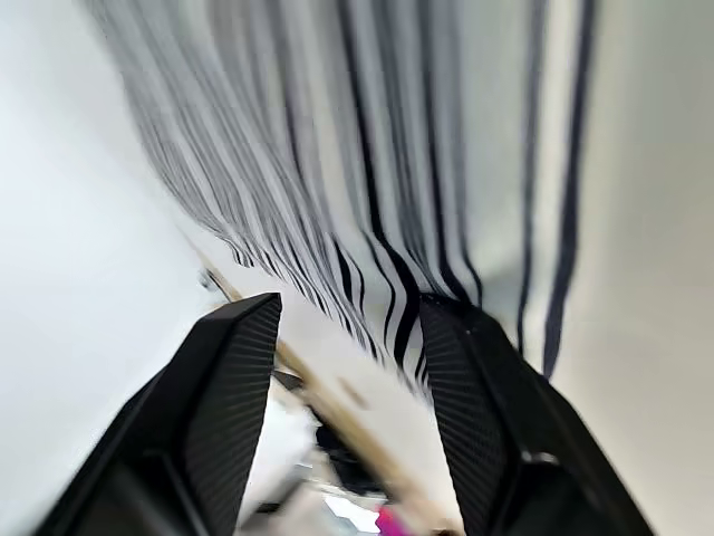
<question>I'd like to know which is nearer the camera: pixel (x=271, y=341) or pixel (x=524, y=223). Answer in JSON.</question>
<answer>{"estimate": "pixel (x=524, y=223)"}</answer>
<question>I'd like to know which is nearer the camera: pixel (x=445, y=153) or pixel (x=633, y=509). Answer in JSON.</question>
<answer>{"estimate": "pixel (x=633, y=509)"}</answer>
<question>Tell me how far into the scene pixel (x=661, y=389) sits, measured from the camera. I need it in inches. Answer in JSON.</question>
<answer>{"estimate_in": 2.9}</answer>
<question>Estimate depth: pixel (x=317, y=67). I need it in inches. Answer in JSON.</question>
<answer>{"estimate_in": 3.3}</answer>
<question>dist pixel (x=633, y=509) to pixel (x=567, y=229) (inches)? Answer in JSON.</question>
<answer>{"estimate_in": 1.8}</answer>
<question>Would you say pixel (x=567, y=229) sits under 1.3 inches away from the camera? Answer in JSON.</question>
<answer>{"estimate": false}</answer>
